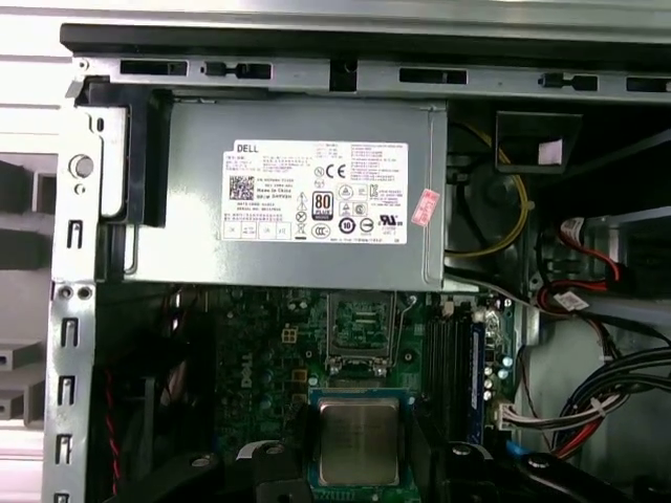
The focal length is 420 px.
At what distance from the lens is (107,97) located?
0.536 feet

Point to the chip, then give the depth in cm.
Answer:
(359, 439), 15.2 cm

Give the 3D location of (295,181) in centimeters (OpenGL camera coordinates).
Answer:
(-1.6, 3.2, -17.4)

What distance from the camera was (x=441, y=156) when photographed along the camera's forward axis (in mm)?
174

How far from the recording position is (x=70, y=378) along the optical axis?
0.518 ft

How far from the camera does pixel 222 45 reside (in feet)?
0.526

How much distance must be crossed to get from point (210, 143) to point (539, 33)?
0.140 metres

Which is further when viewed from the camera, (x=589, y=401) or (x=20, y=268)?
(x=20, y=268)

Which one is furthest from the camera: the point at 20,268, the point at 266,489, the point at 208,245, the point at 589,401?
the point at 20,268

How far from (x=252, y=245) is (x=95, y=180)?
2.56 inches

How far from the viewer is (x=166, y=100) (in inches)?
6.77

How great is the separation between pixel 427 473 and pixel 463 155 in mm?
263

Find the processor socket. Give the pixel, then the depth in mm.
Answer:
(361,325), 314 mm

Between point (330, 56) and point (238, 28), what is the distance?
3.7cm

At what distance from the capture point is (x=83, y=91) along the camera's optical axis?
0.164 metres

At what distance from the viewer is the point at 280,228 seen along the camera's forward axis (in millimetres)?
174

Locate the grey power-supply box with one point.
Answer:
(283, 209)

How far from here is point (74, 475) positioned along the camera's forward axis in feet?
0.514

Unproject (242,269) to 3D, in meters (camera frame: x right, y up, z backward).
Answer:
(-0.038, -0.005, -0.174)
